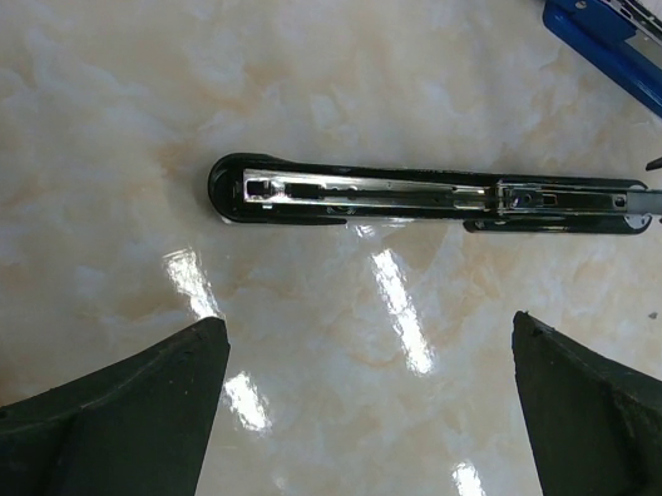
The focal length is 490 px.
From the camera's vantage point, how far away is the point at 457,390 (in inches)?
10.35

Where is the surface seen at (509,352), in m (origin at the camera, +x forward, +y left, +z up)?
(0.277, -0.104, -0.061)

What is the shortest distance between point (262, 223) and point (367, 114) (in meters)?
0.083

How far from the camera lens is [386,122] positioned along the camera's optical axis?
0.249 metres

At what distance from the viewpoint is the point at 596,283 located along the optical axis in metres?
0.304

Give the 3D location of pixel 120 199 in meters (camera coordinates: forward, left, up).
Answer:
(0.204, 0.084, 0.019)

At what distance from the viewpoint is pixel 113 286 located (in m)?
0.202

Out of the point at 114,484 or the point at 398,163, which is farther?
the point at 398,163

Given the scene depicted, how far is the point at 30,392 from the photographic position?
0.628 ft

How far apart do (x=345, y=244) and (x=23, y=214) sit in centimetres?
13.3

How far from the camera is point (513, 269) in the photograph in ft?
0.913

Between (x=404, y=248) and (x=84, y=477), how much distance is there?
193mm

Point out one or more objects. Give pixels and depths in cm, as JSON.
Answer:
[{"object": "black stapler", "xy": [434, 198], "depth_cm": 23.0}, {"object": "blue stapler", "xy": [622, 41], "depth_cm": 29.2}]

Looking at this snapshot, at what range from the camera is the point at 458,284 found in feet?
0.867

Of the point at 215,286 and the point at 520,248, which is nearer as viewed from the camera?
the point at 215,286

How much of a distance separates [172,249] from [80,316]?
0.142 ft

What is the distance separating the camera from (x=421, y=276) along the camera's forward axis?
0.256m

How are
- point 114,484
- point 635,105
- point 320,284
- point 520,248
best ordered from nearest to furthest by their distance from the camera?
point 114,484, point 320,284, point 520,248, point 635,105
